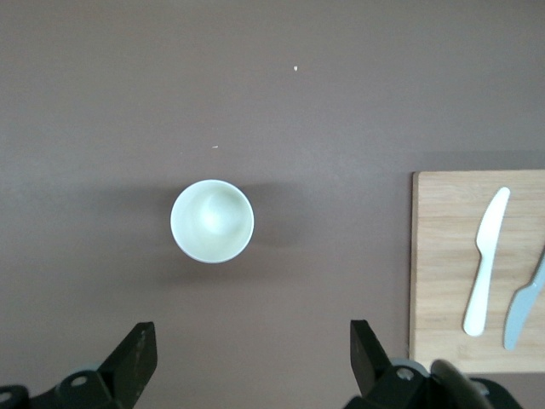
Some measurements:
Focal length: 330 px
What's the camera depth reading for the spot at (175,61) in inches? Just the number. 14
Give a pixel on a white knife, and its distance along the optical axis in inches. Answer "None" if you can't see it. (486,260), 15 in
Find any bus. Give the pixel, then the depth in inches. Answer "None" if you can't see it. None
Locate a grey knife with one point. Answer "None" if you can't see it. (524,302)
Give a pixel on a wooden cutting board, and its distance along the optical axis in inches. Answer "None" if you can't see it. (442,255), 15 in
